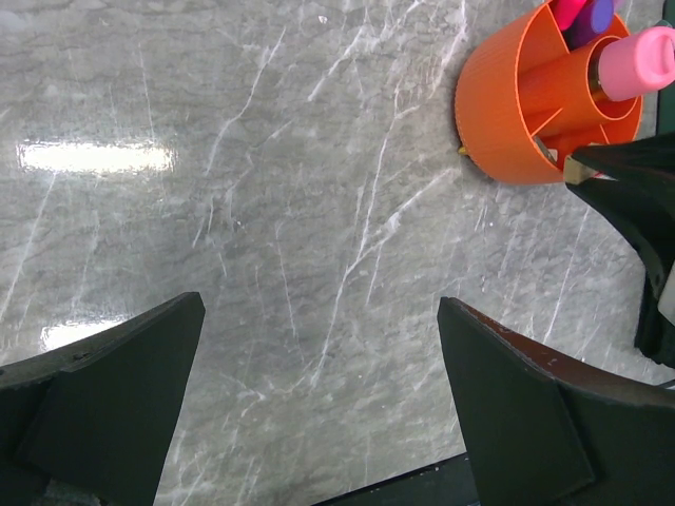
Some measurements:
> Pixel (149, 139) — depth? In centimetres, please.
roughly 29.3 cm
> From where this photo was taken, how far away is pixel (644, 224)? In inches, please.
roughly 10.6 in
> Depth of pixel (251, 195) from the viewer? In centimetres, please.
roughly 32.8 cm
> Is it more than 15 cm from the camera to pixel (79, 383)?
no
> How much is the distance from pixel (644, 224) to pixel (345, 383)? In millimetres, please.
roughly 266 mm
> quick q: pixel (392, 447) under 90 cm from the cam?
yes
